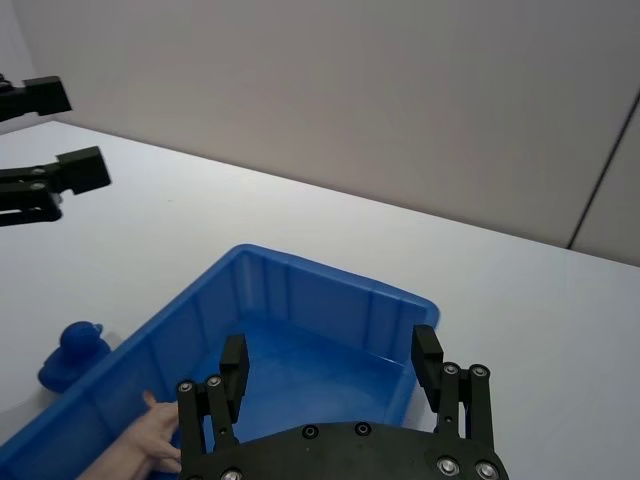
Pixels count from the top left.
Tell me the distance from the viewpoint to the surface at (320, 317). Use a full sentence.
Along the camera's viewing axis, the surface at (320, 317) is 33.9 centimetres out.
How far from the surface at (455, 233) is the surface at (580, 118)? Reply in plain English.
Straight-line distance, the surface at (580, 118) to the surface at (455, 233): 17.8 centimetres.
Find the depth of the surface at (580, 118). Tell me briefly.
The scene depth at the surface at (580, 118) is 40.6 centimetres.
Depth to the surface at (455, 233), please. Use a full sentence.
Looking through the camera, the surface at (455, 233) is about 49.3 centimetres away.
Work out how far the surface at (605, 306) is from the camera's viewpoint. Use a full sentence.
Measured from the camera, the surface at (605, 306) is 39.2 centimetres away.
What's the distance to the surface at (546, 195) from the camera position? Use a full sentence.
The distance from the camera to the surface at (546, 195) is 45.9 centimetres.
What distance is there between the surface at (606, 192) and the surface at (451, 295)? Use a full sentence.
The estimated distance from the surface at (451, 295) to the surface at (606, 192) is 21.3 centimetres.
